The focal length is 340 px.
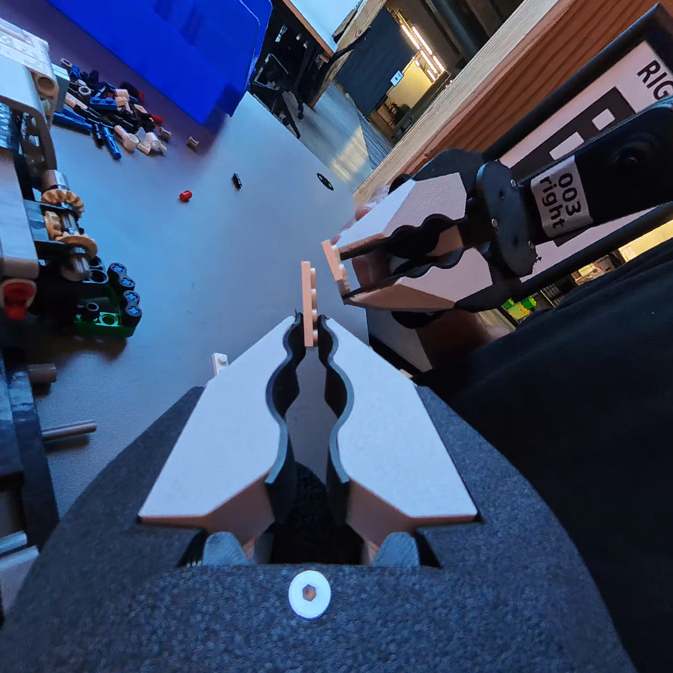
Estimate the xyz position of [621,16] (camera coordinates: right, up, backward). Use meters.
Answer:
(0.447, 0.502, -0.608)

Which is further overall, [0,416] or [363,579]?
[0,416]

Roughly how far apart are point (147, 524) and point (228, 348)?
0.485ft

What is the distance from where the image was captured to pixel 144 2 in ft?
0.926

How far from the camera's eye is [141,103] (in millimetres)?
291

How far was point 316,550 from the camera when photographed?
153 millimetres

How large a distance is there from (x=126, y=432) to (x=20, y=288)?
0.065 meters

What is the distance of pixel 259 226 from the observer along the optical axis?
0.312m

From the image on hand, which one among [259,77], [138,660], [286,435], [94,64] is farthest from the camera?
[259,77]

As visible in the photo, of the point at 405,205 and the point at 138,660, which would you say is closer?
the point at 138,660

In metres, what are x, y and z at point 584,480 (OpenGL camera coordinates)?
(0.145, -0.086, -0.206)

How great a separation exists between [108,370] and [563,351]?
0.307m

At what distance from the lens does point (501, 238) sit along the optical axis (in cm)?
21.3

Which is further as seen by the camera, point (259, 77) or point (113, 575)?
point (259, 77)

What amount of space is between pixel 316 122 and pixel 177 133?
4.664 meters

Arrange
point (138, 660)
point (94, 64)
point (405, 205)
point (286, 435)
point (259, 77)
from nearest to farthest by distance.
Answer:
1. point (138, 660)
2. point (286, 435)
3. point (405, 205)
4. point (94, 64)
5. point (259, 77)

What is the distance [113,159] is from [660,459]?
372 millimetres

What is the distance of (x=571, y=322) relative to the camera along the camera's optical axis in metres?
0.305

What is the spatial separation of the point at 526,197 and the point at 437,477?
0.230 meters

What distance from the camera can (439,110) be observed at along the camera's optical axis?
777 millimetres

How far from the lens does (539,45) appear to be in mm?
628

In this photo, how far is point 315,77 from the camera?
3010 mm

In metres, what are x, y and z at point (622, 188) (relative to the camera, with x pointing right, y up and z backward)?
(0.145, 0.074, -0.191)
